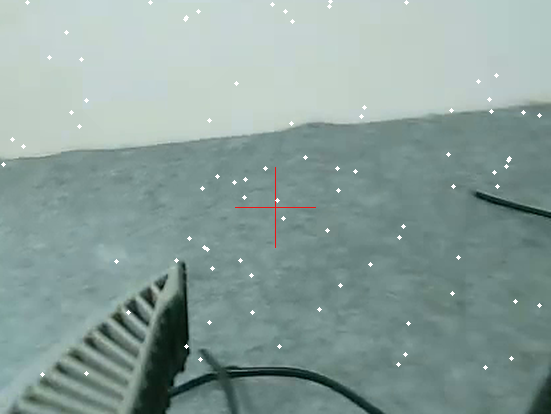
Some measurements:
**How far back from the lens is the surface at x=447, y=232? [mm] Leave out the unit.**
415

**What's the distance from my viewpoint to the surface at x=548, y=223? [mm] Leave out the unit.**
401

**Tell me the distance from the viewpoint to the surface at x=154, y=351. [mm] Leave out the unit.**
97

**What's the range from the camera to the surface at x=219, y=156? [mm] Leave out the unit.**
564

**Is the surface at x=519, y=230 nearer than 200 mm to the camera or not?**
No

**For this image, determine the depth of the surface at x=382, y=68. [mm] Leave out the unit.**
523

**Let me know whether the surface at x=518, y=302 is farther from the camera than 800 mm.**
No

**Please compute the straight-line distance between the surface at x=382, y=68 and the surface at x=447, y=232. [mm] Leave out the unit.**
176

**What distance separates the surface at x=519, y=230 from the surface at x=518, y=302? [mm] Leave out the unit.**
62

